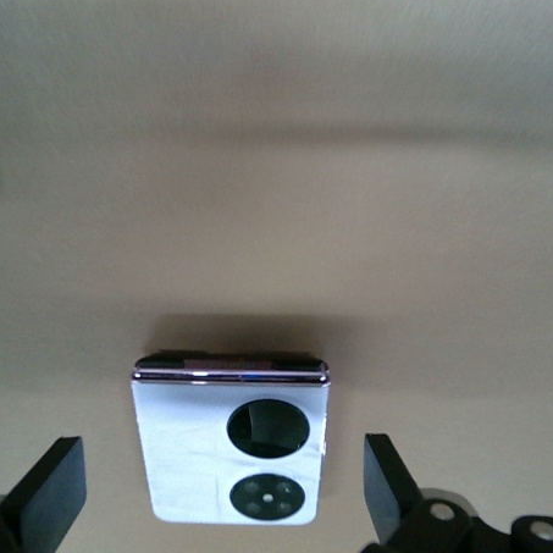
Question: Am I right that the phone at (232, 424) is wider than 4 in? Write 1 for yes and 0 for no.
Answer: 0

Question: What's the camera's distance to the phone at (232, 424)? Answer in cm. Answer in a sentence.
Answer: The camera sees the phone at (232, 424) at a depth of 18.2 cm.

